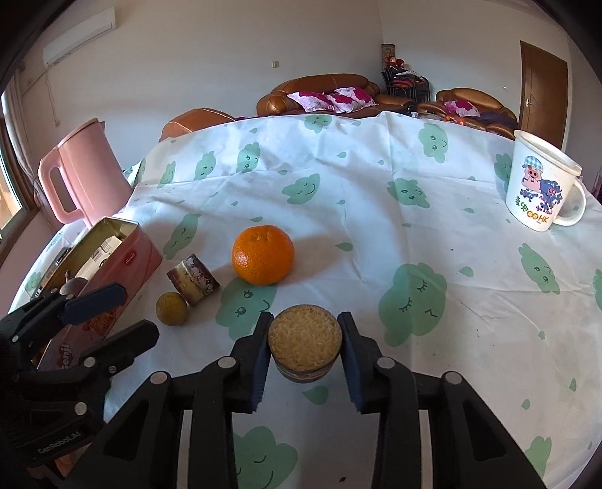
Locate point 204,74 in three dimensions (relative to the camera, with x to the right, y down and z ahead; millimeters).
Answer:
(-1041, -1926, 1661)

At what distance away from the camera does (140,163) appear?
1.396 feet

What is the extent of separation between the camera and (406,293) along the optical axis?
137 millimetres

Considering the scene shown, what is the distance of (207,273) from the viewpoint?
15.8cm

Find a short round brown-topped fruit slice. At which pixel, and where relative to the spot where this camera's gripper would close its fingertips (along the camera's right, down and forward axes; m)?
(304, 336), offset (-0.001, -0.002, -0.031)

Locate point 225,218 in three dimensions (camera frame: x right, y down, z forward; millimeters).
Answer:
(-87, -45, 244)

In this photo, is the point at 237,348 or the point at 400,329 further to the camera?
the point at 400,329

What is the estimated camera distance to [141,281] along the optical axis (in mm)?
191

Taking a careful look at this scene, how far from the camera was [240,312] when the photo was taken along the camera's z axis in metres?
0.158

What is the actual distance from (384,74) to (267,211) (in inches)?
168.61

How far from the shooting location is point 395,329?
12.7 centimetres

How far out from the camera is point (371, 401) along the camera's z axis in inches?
2.37

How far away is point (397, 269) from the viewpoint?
15.3cm

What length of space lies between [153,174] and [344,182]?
409 mm

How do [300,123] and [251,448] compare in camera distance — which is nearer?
[251,448]

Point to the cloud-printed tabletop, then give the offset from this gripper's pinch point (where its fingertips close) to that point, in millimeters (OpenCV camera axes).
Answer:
(376, 210), offset (67, -82, 77)

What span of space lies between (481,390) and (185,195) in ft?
1.344

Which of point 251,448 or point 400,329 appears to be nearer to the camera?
point 251,448

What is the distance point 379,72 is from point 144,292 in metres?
4.586
